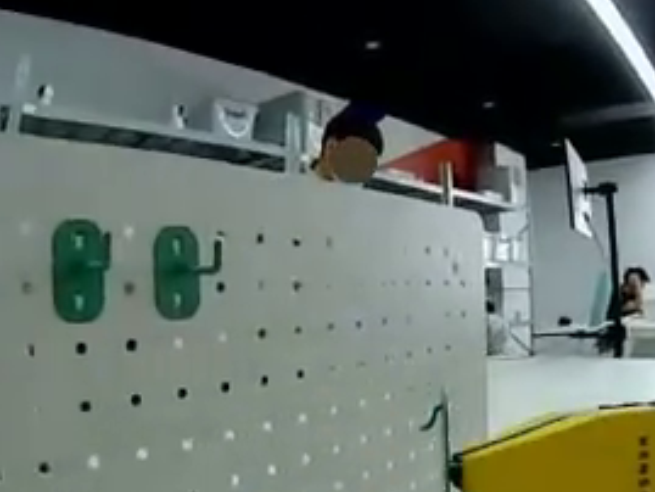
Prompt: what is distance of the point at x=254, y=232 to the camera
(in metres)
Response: Approximately 0.281 metres

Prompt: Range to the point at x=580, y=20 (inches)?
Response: Approximately 118.4 inches

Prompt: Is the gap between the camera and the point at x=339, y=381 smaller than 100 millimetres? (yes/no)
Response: No

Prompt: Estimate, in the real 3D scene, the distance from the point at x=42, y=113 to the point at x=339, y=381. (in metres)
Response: Approximately 2.119 metres

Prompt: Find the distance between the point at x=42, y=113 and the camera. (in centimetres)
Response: Approximately 190.6 centimetres

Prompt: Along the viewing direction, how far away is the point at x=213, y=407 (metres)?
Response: Approximately 0.252 metres

